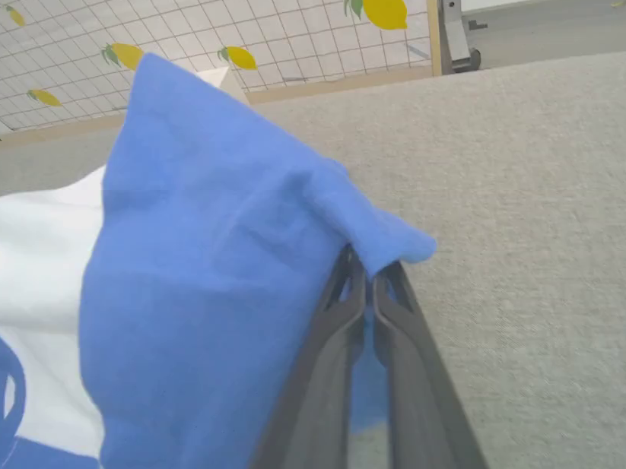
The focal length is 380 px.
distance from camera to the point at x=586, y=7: 30 in
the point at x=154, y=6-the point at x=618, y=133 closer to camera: the point at x=618, y=133
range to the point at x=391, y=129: 11 in
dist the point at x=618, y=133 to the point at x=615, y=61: 3 in
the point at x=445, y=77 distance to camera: 12 in
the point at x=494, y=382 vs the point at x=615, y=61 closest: the point at x=494, y=382
